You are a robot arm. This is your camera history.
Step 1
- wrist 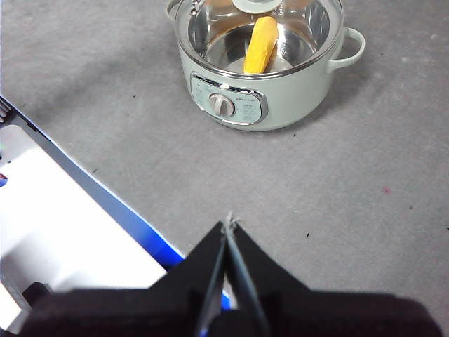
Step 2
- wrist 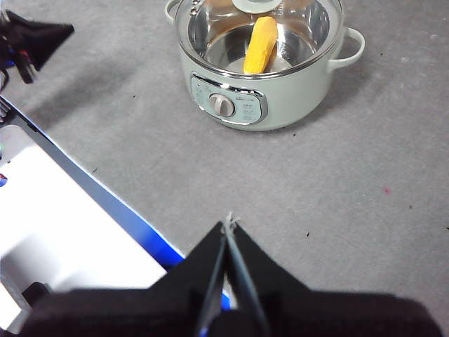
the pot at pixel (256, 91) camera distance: 40cm
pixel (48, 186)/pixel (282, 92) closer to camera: pixel (282, 92)
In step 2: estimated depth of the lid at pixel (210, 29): 50cm
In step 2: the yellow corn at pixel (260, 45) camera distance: 49cm
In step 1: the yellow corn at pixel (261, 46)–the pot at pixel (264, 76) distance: 13cm
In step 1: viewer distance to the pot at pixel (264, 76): 39cm
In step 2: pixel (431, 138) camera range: 49cm
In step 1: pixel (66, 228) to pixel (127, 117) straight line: 20cm
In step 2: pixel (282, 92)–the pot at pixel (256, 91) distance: 4cm
